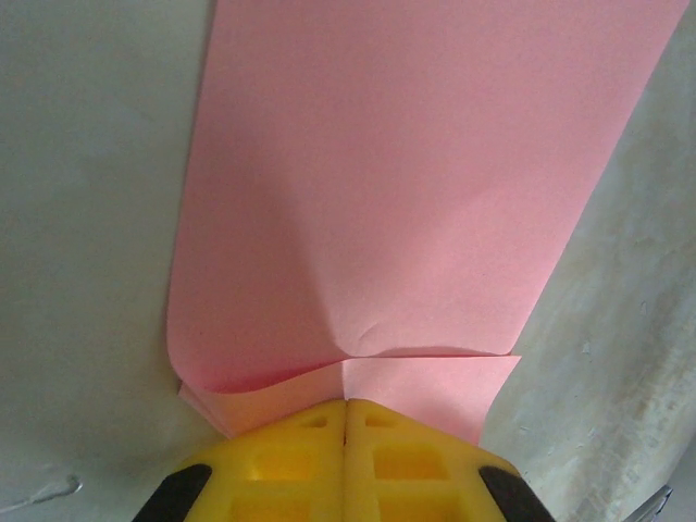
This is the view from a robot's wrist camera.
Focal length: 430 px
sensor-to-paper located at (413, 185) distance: 8.2cm.
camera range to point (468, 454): 6.7cm.
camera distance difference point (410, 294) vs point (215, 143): 3.6cm.
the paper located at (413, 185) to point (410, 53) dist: 2.3cm.
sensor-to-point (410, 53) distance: 7.0cm.
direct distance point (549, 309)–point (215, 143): 12.1cm.
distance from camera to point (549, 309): 13.8cm.
